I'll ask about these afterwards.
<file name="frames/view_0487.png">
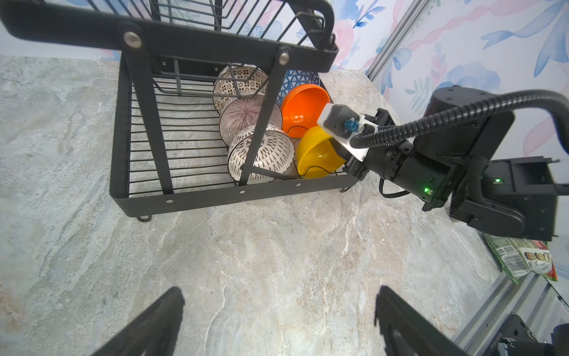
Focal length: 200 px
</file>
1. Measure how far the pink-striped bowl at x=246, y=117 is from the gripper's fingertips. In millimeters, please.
347 millimetres
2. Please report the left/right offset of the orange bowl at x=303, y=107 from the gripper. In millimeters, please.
56 millimetres to the right
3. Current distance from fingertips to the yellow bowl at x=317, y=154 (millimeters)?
304 millimetres
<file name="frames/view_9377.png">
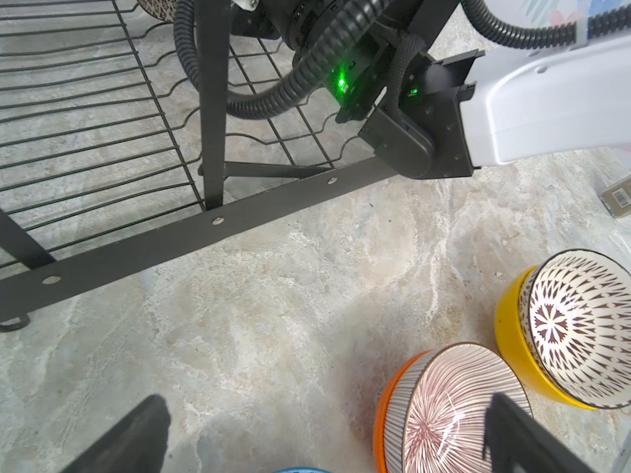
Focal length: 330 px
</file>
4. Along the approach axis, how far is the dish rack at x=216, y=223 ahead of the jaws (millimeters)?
139 millimetres
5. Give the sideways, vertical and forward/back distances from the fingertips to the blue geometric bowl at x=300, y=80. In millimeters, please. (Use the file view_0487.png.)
47 millimetres to the right, then 79 millimetres up, then 391 millimetres forward
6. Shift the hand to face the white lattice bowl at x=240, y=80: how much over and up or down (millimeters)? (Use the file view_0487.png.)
63 millimetres to the left, then 80 millimetres up
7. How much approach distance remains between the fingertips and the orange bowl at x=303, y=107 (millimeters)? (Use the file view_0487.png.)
392 millimetres
